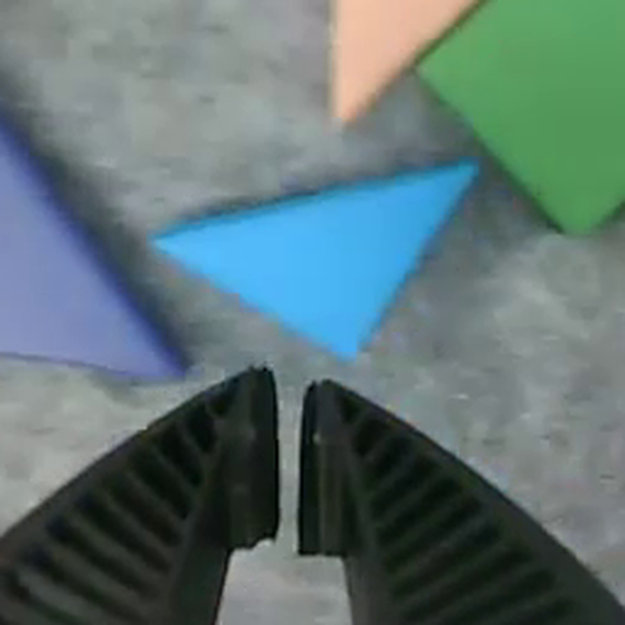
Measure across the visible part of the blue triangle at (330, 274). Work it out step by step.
True size ≈ 2.5 cm
Endpoints: (313, 193), (349, 358)
Size in the image = √((349 − 313)² + (358 − 193)²) = 169 px
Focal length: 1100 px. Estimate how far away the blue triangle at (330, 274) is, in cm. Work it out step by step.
Depth = focal length × true size / size in the image = 1100 × 2.5 / 169 = 16.3 cm
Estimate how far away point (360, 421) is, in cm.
11.9
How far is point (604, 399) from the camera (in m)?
0.17
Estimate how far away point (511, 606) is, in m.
0.09
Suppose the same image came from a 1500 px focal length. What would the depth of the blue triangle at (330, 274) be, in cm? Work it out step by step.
Depth = focal length × true size / size in the image = 1500 × 2.5 / 169 = 22.2 cm
